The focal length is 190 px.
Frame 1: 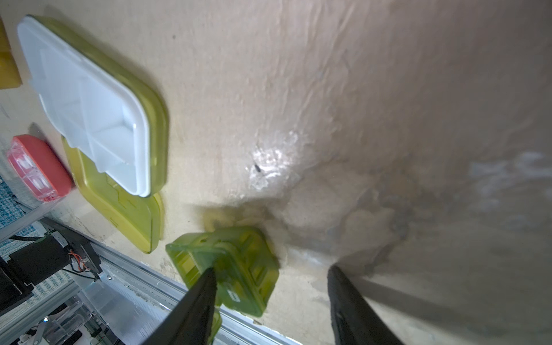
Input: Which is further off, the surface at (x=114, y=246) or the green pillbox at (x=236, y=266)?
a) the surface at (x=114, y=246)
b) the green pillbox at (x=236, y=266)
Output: a
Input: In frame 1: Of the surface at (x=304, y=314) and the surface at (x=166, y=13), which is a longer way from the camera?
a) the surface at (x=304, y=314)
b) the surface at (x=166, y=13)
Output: a
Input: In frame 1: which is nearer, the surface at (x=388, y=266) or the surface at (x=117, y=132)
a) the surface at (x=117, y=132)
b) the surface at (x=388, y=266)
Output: b
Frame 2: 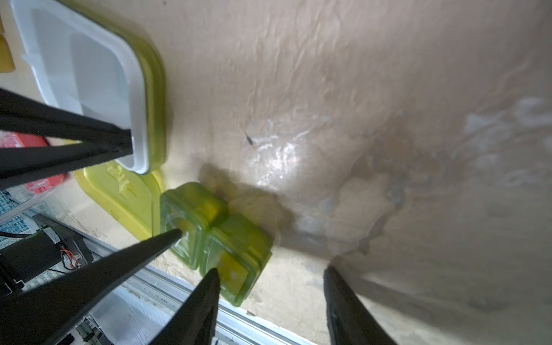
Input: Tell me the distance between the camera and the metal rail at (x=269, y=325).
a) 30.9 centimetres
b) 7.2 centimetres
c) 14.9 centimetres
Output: c
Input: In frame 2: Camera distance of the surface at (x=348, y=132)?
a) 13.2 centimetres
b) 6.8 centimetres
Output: b
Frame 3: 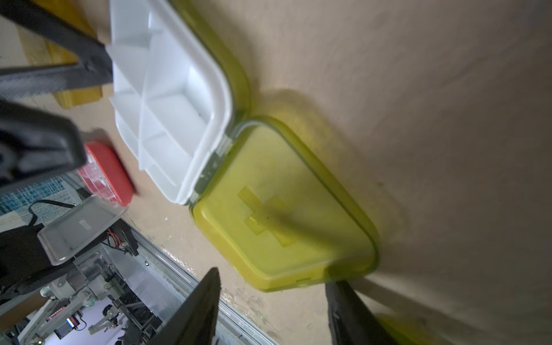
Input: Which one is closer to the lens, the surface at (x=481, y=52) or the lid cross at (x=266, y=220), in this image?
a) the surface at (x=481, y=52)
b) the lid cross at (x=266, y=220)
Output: a
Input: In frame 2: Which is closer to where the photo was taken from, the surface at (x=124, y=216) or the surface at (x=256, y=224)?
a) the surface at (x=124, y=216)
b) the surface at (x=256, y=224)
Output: b
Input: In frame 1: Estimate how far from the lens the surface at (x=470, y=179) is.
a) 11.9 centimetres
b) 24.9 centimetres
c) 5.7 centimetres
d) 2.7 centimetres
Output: c
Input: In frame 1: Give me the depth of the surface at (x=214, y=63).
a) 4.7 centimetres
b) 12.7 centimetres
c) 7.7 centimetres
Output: c
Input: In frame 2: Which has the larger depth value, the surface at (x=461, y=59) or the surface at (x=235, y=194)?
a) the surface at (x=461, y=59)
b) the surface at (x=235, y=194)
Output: b
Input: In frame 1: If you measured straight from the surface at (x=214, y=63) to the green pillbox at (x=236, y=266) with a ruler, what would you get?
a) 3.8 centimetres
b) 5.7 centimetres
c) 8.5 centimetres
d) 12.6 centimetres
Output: c
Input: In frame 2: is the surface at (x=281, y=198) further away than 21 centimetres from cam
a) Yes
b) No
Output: b
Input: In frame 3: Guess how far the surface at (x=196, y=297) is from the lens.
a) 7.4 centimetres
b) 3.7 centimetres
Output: a
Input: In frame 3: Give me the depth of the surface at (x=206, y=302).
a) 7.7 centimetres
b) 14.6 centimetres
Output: a
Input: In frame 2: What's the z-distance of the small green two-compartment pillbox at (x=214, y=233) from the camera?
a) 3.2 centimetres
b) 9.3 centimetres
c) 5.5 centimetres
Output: b
